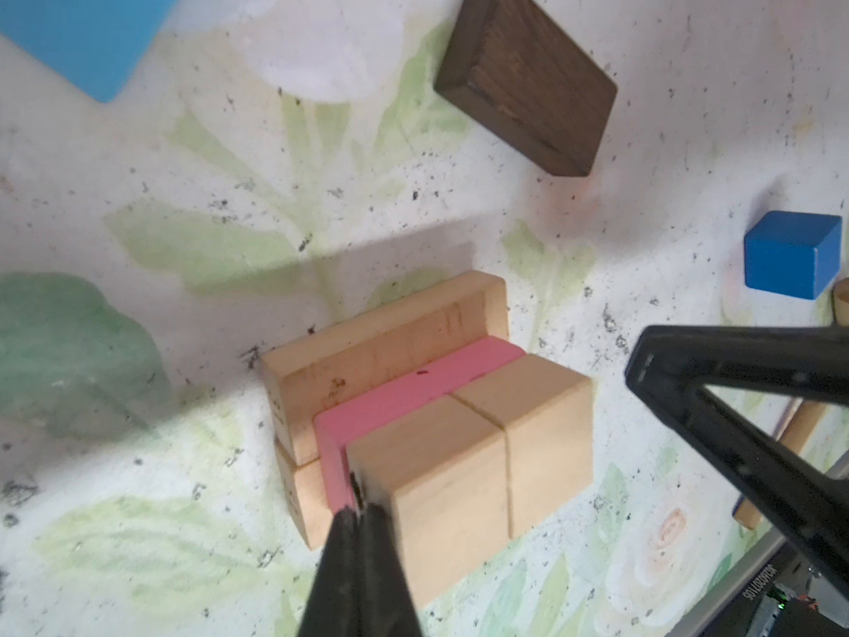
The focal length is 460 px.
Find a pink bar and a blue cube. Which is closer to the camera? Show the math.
Pink bar: at (347, 422), depth ≈ 11.1 cm
Blue cube: at (793, 243), depth ≈ 23.1 cm
Comparison: 11.1 < 23.1
Closer: pink bar
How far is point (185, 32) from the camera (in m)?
0.10
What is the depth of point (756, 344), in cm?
10.9
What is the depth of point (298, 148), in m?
0.12
